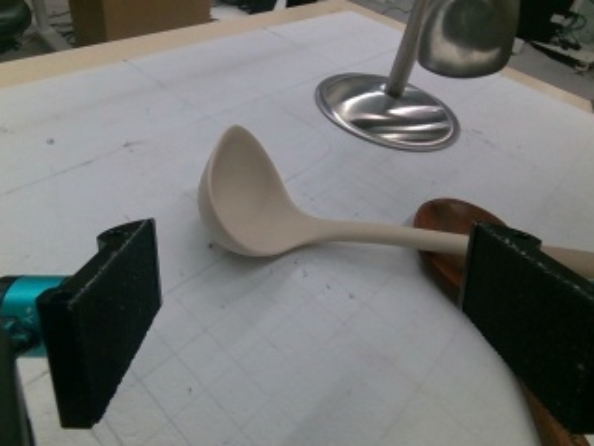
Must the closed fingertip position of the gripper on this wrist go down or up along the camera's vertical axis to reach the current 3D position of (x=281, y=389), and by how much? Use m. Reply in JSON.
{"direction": "down", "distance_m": 0.072}

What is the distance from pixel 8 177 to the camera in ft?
0.825

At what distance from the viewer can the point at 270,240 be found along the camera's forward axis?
0.793 ft

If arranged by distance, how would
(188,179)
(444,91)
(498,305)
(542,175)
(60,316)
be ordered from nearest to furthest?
(60,316) → (498,305) → (188,179) → (542,175) → (444,91)

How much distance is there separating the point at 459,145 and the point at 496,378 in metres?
0.238

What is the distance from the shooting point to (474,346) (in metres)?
0.232

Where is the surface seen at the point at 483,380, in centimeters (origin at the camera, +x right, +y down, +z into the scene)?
(9.8, 8.3, 21.8)

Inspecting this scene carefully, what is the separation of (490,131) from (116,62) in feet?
1.273

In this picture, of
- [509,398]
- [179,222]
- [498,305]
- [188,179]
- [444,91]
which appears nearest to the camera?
[498,305]

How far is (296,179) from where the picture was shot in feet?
1.009

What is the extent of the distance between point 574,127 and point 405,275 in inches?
14.02

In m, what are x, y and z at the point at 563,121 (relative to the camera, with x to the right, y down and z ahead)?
(0.305, -0.116, 0.480)

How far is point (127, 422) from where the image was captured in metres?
0.167

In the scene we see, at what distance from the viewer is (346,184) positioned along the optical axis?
1.036ft

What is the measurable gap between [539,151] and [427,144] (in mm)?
129

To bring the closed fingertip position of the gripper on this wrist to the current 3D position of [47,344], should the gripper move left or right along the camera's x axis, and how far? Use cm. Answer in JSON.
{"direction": "left", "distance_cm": 4.3}

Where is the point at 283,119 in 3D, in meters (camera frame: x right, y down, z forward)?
(-0.013, -0.094, 0.367)

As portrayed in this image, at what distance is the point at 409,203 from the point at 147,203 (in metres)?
0.191

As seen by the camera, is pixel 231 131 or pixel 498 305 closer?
pixel 498 305

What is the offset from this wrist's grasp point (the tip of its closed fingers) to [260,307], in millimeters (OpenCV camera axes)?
(-22, 39, 107)

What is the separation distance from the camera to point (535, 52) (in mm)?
2753

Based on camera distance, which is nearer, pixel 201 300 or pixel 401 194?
pixel 201 300

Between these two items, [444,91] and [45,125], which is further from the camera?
[444,91]

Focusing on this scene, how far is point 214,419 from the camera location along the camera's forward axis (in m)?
0.175

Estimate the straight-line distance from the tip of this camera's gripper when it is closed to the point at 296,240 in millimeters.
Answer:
134

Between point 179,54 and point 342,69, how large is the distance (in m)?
0.184

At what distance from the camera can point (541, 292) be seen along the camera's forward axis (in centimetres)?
7.9
